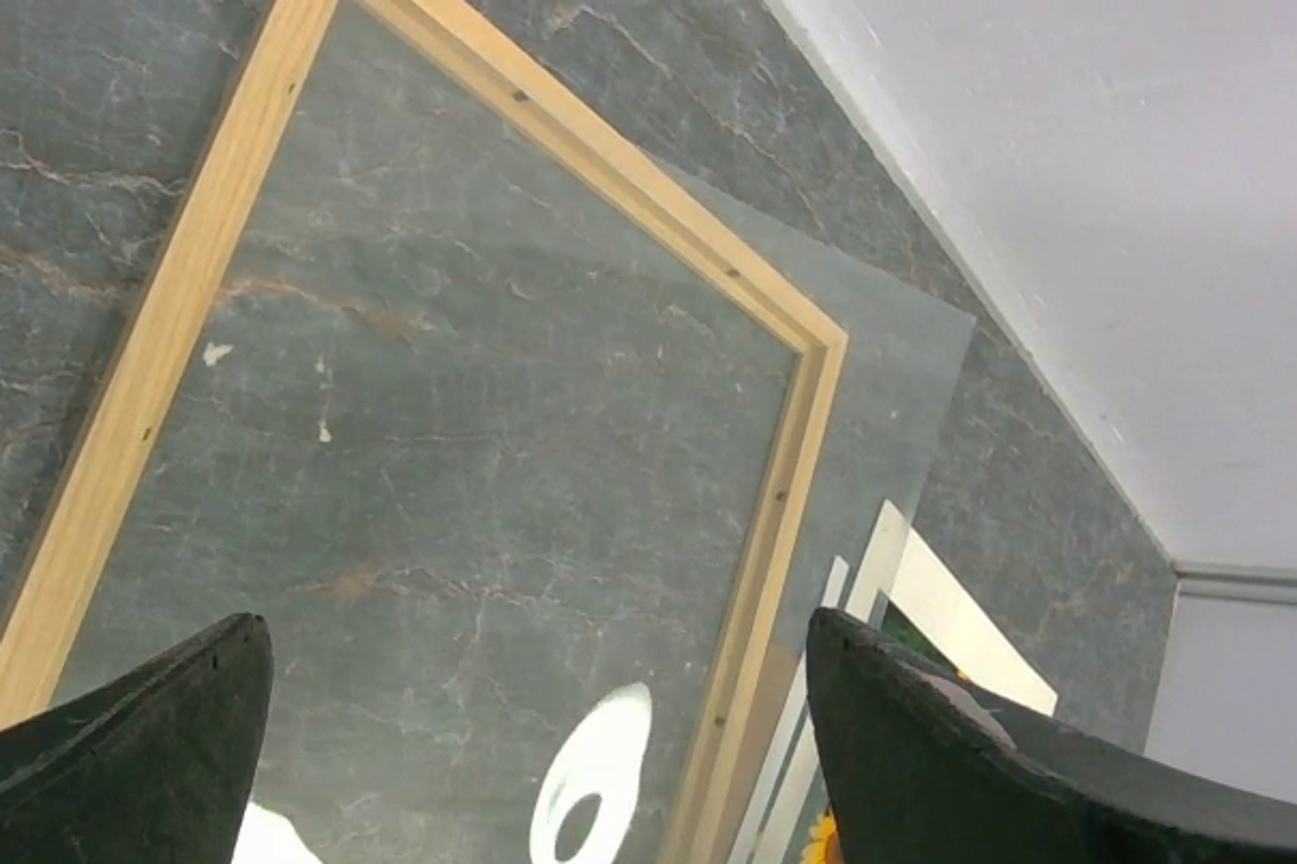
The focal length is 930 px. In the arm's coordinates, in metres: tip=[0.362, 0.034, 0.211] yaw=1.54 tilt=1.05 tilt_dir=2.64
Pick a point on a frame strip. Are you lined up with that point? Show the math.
Frame strip: pixel (41, 620)
Where the gripper would land if it went straight down: (165, 575)
Gap right in the picture ≈ -0.038 m
Gap up in the picture ≈ -0.012 m
Picture right, in the arm's axes = (cos(yaw), sin(yaw)) = (cos(1.54), sin(1.54)) = (0.031, 1.000)
Picture up, in the arm's axes = (-sin(yaw), cos(yaw)) = (-1.000, 0.031)
Move = gap right × picture right + gap up × picture up = -0.038 × (0.031, 1.000) + (-0.012) × (-1.000, 0.031) = (0.011, -0.038) m
Target = tip + move = (0.362, 0.034) + (0.011, -0.038) = (0.373, -0.004) m
Distance to move = √(0.011² + (-0.038)²) = 0.040 m
Lined up (within 0.02 m)? 0.040 ≥ 0.02, so no
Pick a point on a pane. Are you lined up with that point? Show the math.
Pane: pixel (459, 466)
Where the gripper would land if it went straight down: (165, 575)
Gap right in the picture ≈ 0.115 m
Gap up in the picture ≈ 0.040 m
Picture right, in the arm's axes = (cos(yaw), sin(yaw)) = (cos(1.54), sin(1.54)) = (0.031, 1.000)
Picture up, in the arm's axes = (-sin(yaw), cos(yaw)) = (-1.000, 0.031)
Move = gap right × picture right + gap up × picture up = 0.115 × (0.031, 1.000) + 0.040 × (-1.000, 0.031) = (-0.036, 0.116) m
Target = tip + move = (0.362, 0.034) + (-0.036, 0.116) = (0.326, 0.150) m
Distance to move = √((-0.036)² + 0.116²) = 0.121 m
Lined up (within 0.02 m)? 0.121 ≥ 0.02, so no
